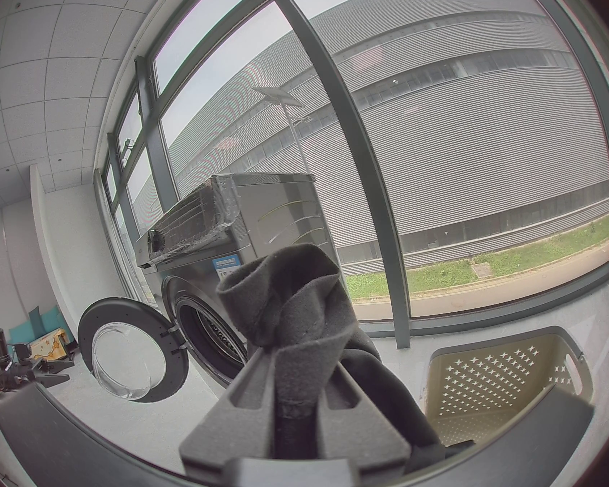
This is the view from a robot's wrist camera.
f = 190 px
(1) Which is farther out, the spot at (411, 219) or the spot at (213, 102)?
(a) the spot at (213, 102)
(b) the spot at (411, 219)
Solution: (a) the spot at (213, 102)
(2) How much more distant from the viewpoint is the spot at (171, 111) than the spot at (395, 148)?
(a) 12.3 inches
(b) 31.7 inches
(c) 19.8 inches
Solution: (c) 19.8 inches
(3) The spot at (266, 124) is how far from the camera?
(a) 33.6 inches
(b) 13.3 inches
(c) 21.1 inches
Solution: (a) 33.6 inches
(4) How far is the spot at (405, 245) from where the picture was taken?
(a) 30.8 inches
(b) 66.2 inches
Solution: (a) 30.8 inches
